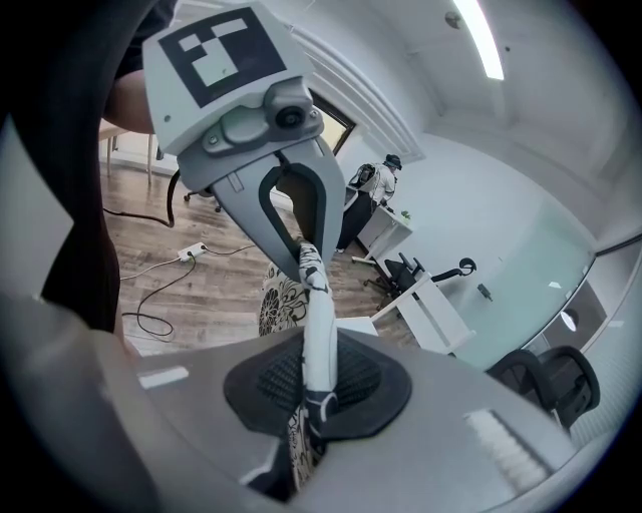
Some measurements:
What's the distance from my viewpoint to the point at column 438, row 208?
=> 183cm
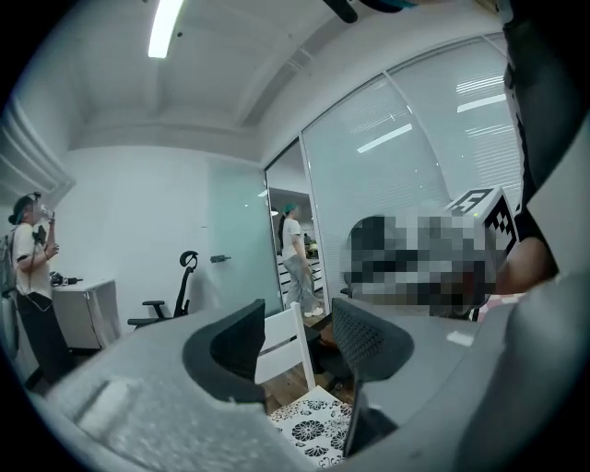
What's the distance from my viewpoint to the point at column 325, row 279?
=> 131cm
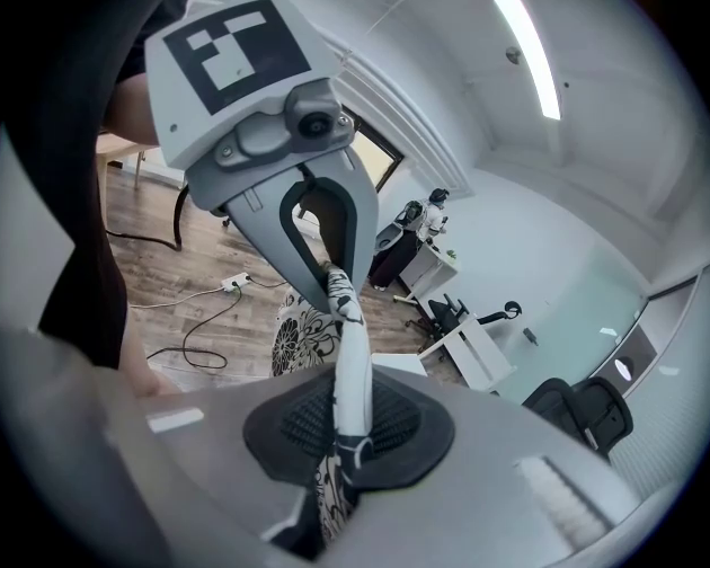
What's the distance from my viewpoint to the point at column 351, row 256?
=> 12cm
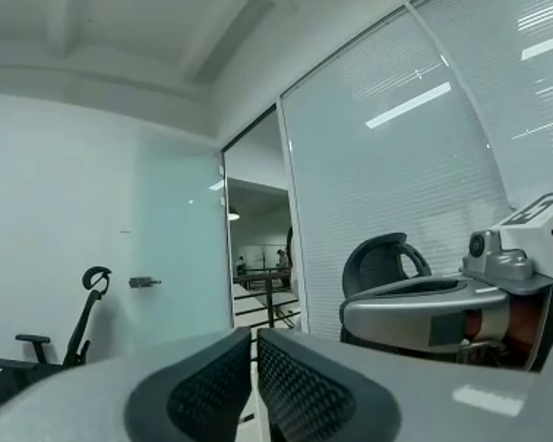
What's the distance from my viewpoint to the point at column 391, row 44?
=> 102cm
